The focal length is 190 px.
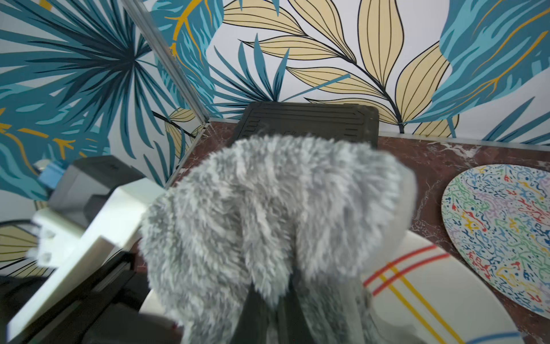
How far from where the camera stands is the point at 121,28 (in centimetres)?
48.2

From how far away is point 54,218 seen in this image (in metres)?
0.10

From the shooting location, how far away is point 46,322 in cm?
10.1

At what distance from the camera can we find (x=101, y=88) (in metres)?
0.46

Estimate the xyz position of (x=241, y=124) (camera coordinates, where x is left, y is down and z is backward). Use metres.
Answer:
(0.083, -0.118, -0.550)

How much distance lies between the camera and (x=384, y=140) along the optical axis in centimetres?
50.4

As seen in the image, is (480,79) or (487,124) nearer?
(480,79)

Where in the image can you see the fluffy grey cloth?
(268, 208)

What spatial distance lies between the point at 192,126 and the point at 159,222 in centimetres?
72.8

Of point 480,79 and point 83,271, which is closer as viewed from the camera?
point 83,271

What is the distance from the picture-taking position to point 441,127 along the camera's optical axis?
1.566 ft

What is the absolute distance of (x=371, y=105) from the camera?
497mm

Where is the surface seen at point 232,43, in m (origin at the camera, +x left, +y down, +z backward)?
(0.098, -0.300, -0.496)

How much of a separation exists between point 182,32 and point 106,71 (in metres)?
0.21

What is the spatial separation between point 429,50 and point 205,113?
67.3 cm

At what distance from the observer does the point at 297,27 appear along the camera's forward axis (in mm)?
418

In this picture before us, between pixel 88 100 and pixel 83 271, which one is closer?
pixel 83 271

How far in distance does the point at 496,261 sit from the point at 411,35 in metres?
0.40
